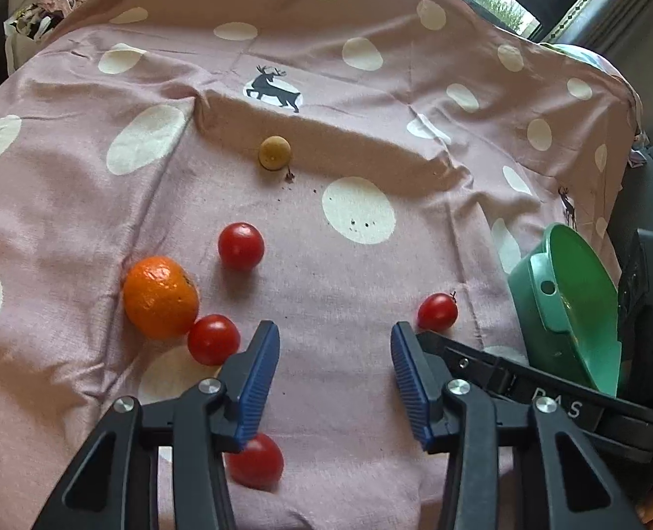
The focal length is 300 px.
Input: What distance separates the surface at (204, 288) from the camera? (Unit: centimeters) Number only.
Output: 16.9
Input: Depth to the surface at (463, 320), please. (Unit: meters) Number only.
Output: 0.213
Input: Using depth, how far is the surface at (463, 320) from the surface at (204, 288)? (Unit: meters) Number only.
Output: 0.185
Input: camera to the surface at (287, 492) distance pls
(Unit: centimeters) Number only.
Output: 11.7
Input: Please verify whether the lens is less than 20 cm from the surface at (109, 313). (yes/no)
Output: yes
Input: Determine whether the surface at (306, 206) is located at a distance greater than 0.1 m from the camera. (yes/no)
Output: yes
